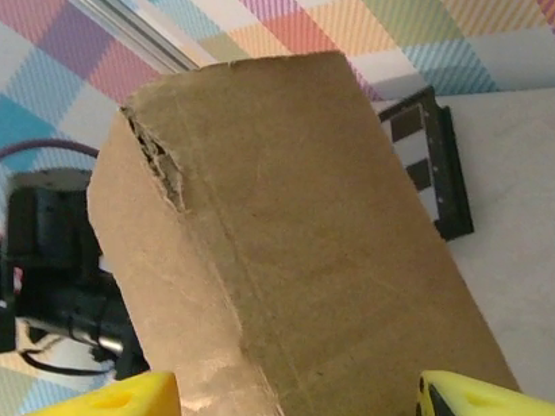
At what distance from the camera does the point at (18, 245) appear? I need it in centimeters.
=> 36.6
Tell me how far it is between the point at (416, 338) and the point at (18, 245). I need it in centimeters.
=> 33.1
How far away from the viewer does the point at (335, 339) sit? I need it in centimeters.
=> 9.9
